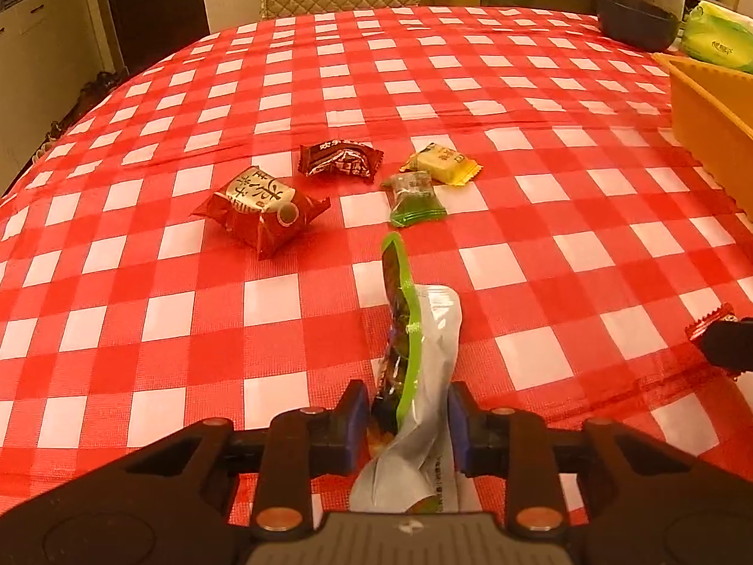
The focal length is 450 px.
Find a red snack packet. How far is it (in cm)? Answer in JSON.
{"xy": [264, 212], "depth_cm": 20.9}
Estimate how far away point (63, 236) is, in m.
0.23
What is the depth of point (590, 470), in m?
0.08
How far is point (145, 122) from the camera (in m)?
0.34
